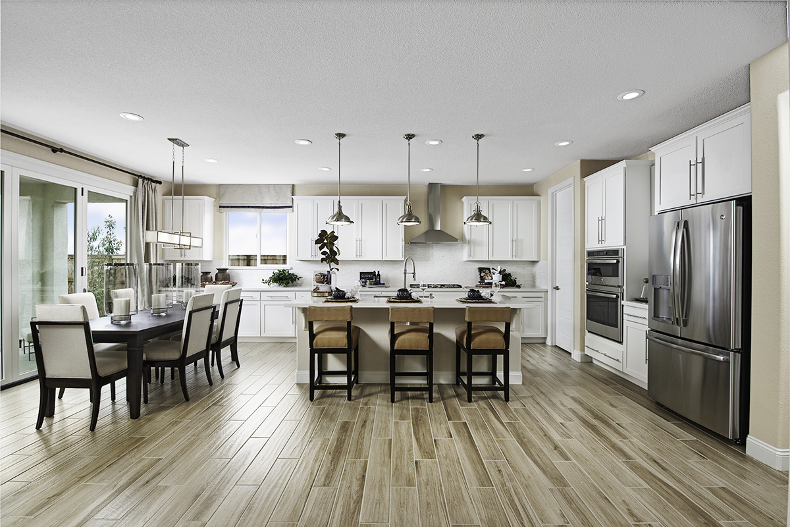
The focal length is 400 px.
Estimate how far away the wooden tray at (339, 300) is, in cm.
413.3
